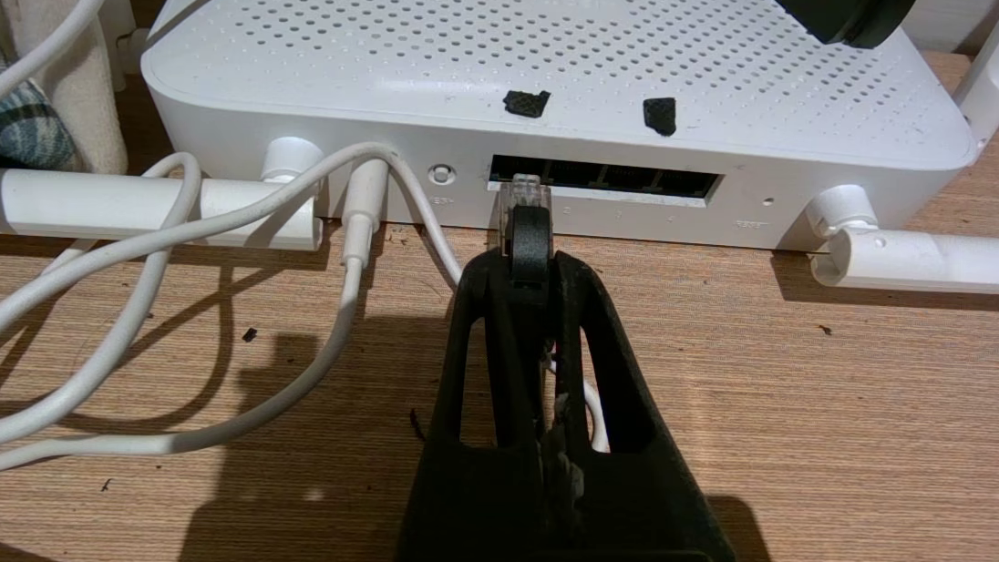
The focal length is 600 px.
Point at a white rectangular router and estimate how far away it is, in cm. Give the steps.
Location: (340, 53)
Edge pixels: (142, 61), (965, 120)
Size in the image = sqrt((965 - 142)^2 + (120 - 61)^2) = 825 px
Physical size: about 19.7 cm
Depth = focal length * physical size / size in the image = 600 * 19.7 / 825 = 14.3 cm
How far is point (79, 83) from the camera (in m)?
0.123
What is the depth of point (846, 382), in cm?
14.3
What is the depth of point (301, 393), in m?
0.106
